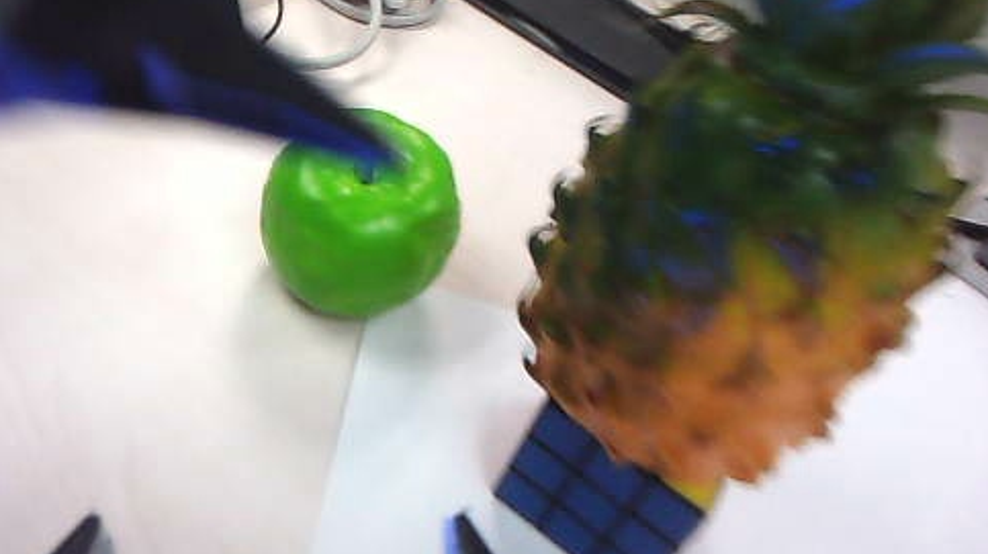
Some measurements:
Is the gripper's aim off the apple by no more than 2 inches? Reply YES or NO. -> NO
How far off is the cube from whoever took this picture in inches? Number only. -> 11.8
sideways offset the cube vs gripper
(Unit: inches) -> right 3.2
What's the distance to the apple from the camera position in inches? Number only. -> 13.1
